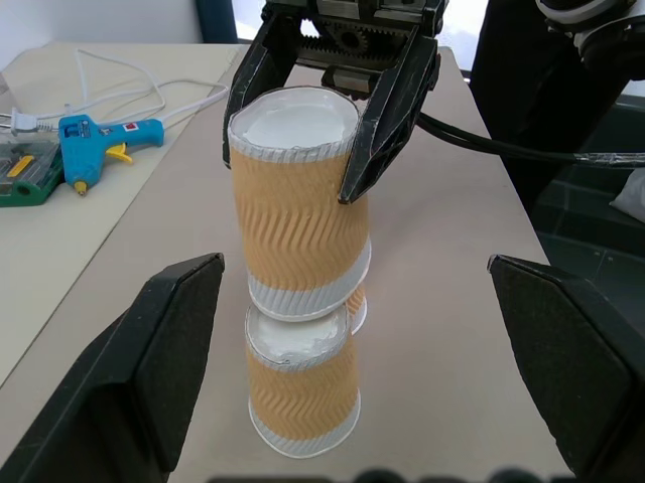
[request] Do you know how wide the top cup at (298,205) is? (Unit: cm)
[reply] About 5.0 centimeters
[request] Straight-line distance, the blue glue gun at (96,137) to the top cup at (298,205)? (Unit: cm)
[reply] About 39.7 centimeters
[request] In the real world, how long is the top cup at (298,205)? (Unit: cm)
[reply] About 9.5 centimeters
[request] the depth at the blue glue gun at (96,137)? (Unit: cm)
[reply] About 44.0 centimeters
